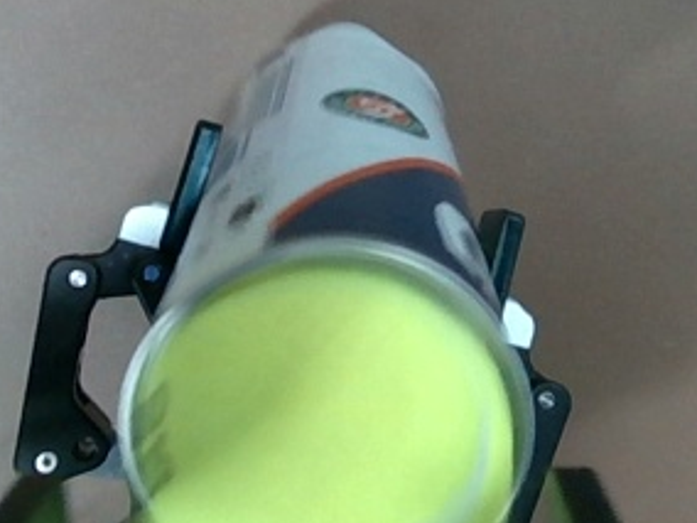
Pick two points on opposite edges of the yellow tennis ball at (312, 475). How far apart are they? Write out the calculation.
True span: about 5.8 cm
Edges: (138, 475), (511, 475)
Apparent span = 511 - 138 = 373 px
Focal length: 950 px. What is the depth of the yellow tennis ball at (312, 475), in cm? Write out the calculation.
Distance = focal length * true span / apparent span = 950 * 5.8 / 373 = 14.8 cm
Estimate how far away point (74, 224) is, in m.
0.395
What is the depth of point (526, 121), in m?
0.373
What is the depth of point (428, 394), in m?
0.144
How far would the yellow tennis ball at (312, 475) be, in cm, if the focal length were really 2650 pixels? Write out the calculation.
Distance = focal length * true span / apparent span = 2650 * 5.8 / 373 = 41.2 cm
